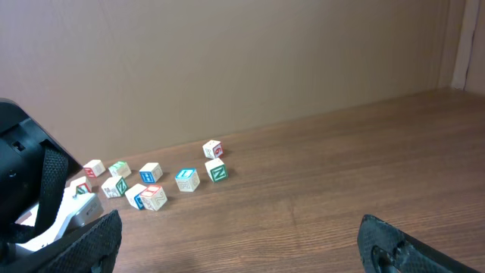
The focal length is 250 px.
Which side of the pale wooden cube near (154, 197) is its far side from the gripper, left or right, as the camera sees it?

left

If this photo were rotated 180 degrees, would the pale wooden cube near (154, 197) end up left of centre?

no

